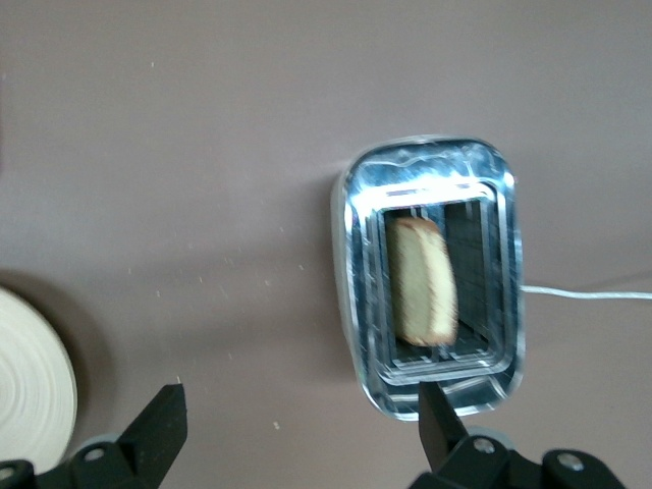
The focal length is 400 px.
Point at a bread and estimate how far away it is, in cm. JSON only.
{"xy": [424, 292], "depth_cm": 32.5}
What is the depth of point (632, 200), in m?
0.526
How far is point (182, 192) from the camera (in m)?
0.495
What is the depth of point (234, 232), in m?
0.503
